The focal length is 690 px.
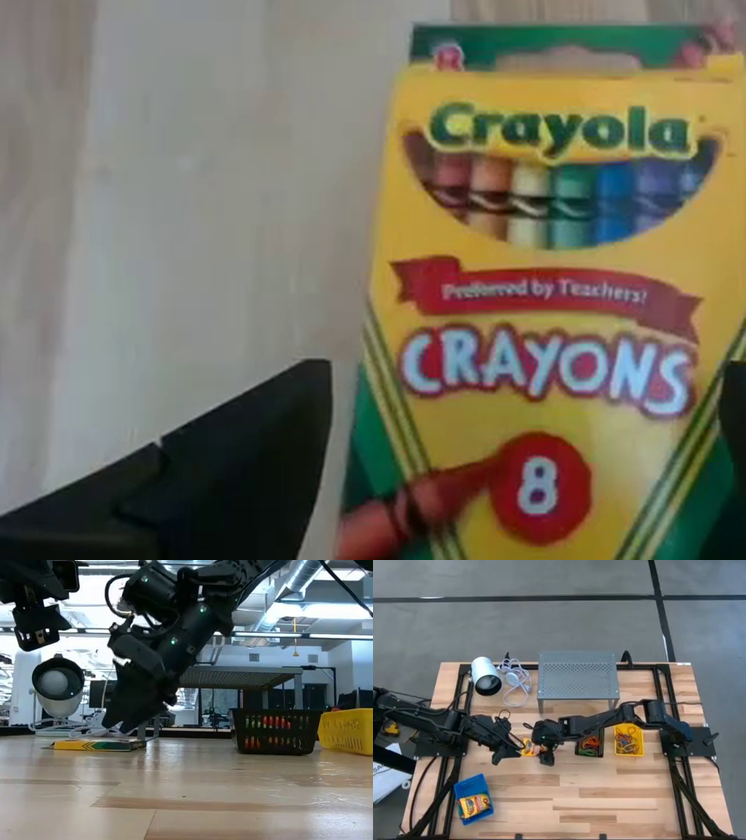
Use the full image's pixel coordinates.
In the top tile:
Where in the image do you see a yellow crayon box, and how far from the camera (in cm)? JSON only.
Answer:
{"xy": [558, 311], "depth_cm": 11.9}

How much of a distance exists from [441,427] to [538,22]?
9.0cm

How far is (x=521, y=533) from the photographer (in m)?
0.11

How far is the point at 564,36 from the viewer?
144 mm

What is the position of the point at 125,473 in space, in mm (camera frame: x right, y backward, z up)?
(-24, -71, -19)

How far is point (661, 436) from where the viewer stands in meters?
0.11

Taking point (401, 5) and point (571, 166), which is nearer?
point (571, 166)

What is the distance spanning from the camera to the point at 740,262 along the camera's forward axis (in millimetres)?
114

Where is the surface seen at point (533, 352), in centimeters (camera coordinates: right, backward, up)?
(2.8, -11.8, -1.3)

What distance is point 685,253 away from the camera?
4.57 inches

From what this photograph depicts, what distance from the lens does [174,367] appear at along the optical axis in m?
0.15

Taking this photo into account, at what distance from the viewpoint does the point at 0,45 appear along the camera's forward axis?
7.11 inches

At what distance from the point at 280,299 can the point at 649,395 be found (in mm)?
75

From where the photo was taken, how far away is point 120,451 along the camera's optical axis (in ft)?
0.48

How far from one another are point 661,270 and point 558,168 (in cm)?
2.7

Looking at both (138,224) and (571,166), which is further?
(138,224)

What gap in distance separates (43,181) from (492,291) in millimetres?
109
